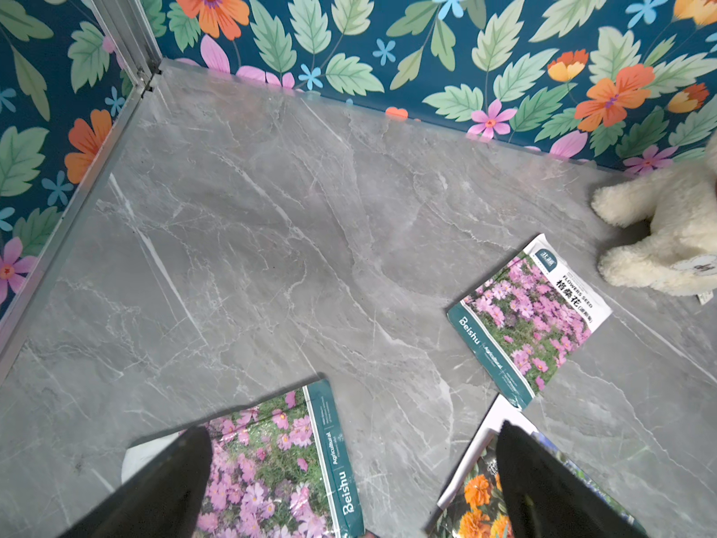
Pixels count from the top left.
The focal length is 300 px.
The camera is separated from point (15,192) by 11.5 inches.
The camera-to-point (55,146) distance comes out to 12.6 inches.
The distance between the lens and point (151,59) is 15.6 inches.
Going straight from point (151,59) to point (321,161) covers 10.4 inches.
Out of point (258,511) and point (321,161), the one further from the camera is point (321,161).
